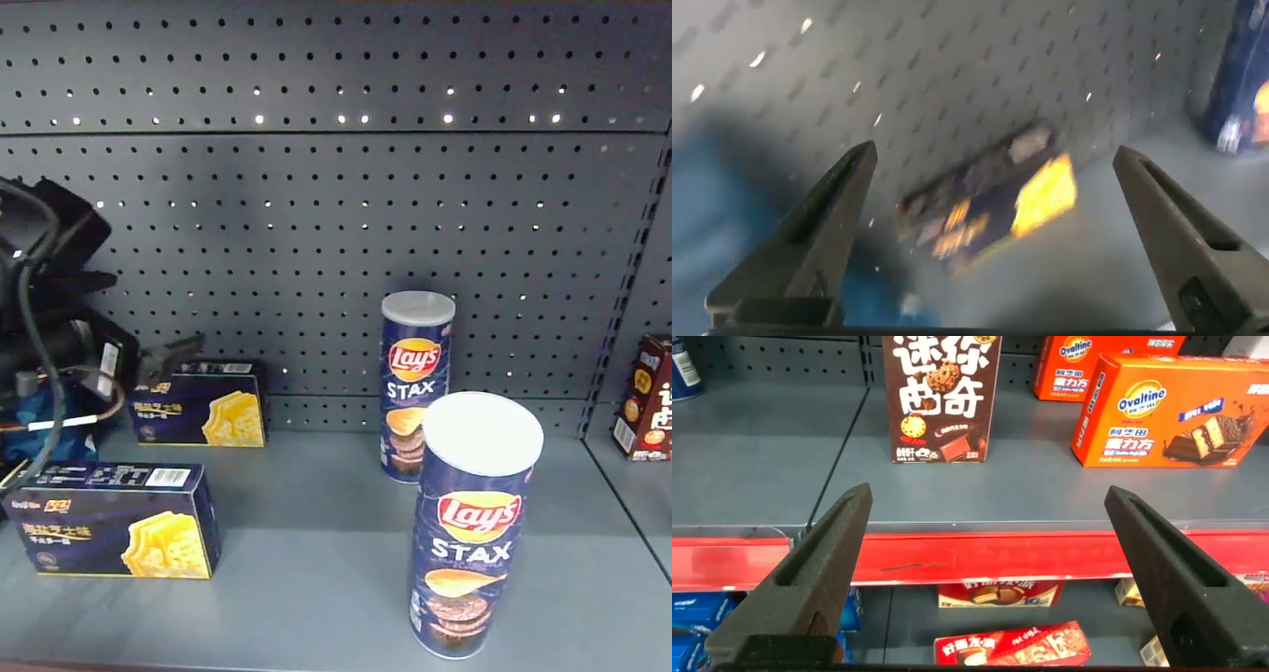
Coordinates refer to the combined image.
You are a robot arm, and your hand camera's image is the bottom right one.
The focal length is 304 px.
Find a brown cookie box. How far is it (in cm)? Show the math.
Pixel: (943, 396)
Endpoints: (887, 399), (993, 399)
Apparent size = 993 - 887 = 106 px
Physical size ≈ 9.4 cm
Distance = focal length × physical size / apparent size = 304 × 9.4 / 106 = 27.0 cm
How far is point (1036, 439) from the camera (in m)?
0.35
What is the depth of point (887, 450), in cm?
31.6
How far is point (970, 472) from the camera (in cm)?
29.5
